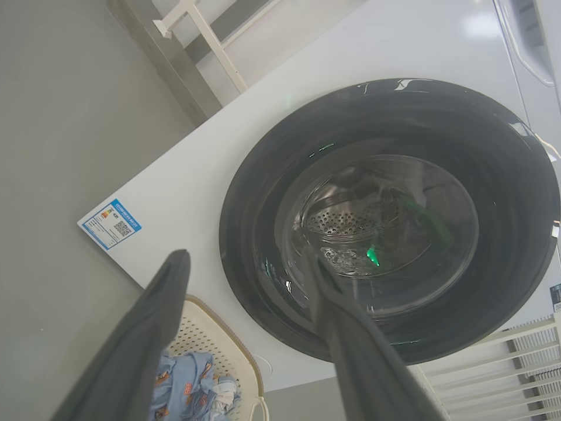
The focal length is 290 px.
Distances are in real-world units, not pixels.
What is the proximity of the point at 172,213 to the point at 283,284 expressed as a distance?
21.4 cm

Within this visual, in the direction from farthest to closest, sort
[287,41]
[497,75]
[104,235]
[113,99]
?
[287,41] → [113,99] → [104,235] → [497,75]

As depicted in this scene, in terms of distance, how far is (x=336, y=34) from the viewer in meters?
0.32

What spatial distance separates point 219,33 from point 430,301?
1050mm

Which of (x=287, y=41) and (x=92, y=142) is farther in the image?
(x=287, y=41)

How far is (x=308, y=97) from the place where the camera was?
0.35 m

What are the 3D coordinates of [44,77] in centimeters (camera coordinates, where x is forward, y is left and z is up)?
(56.7, 51.9, 29.4)

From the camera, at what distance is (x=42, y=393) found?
1.157ft

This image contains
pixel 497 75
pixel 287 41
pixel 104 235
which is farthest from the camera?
pixel 287 41

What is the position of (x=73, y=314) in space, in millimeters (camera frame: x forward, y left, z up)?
(430, 332, -169)

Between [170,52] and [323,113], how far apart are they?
878mm

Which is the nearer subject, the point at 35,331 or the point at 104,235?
the point at 35,331

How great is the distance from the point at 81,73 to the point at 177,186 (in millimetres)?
538

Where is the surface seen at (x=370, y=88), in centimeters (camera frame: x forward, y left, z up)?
(32.3, -9.8, 13.4)

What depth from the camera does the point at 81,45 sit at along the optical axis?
71.2 cm

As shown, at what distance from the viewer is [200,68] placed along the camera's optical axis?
105.4 cm

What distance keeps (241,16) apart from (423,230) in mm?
941

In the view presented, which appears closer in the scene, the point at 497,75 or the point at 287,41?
the point at 497,75

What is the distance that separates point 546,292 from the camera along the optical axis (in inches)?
18.96

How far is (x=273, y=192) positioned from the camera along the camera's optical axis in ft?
1.31

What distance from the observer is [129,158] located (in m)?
0.70

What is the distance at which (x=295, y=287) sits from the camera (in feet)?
1.60

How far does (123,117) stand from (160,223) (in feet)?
1.45
